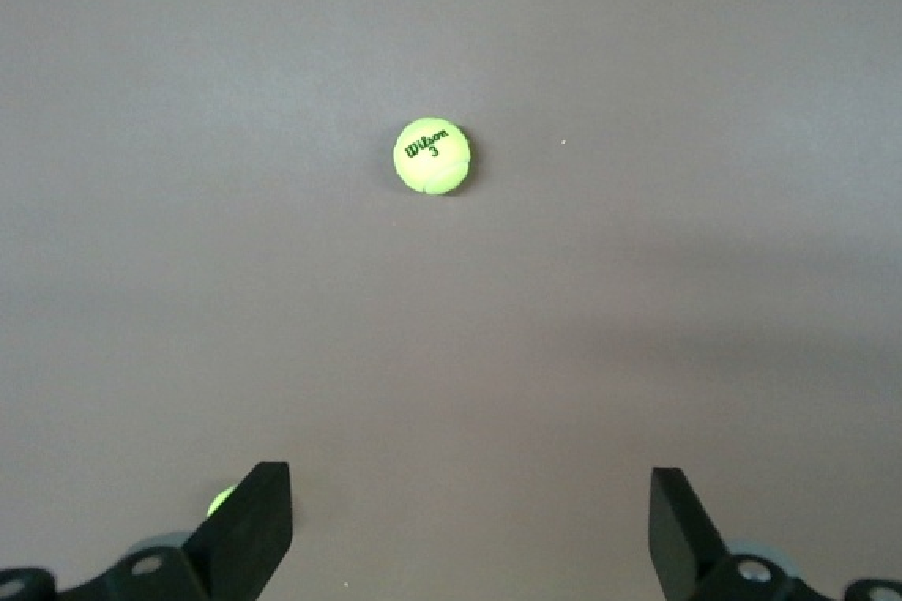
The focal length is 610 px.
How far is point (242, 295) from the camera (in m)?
0.624
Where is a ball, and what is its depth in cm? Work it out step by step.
Position in the image: (432, 149)
Edge pixels: (432, 117), (432, 193)
Apparent size = 193 - 117 = 76 px
True size: about 6.7 cm
Distance = focal length * true size / apparent size = 610 * 6.7 / 76 = 53.8 cm
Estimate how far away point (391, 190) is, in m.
0.600
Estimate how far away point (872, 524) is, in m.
0.643
